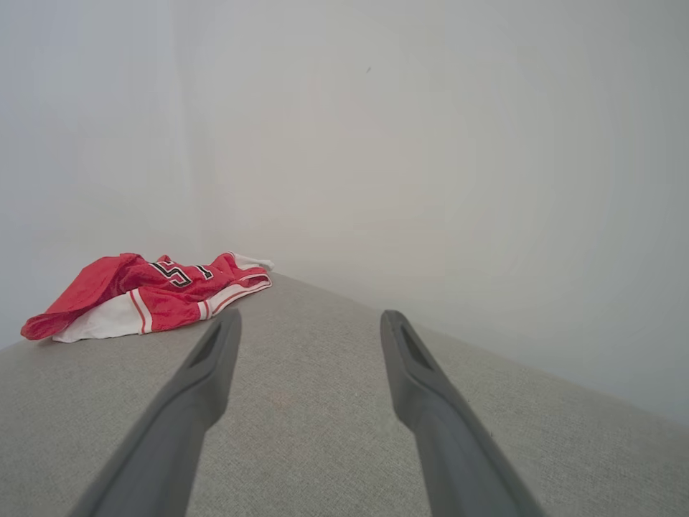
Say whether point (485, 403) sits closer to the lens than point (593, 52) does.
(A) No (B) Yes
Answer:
(B)
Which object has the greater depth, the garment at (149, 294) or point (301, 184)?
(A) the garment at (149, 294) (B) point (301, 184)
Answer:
(B)
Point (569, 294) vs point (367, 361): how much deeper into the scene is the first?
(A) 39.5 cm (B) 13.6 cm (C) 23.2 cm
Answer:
(B)
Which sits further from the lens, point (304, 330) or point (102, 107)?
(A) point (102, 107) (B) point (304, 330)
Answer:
(A)
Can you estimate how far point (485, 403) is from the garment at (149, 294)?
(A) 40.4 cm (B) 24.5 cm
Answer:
(A)
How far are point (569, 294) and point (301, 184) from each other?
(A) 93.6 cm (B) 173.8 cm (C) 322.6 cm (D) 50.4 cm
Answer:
(D)
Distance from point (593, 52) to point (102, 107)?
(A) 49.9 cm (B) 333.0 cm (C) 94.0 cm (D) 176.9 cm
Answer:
(C)
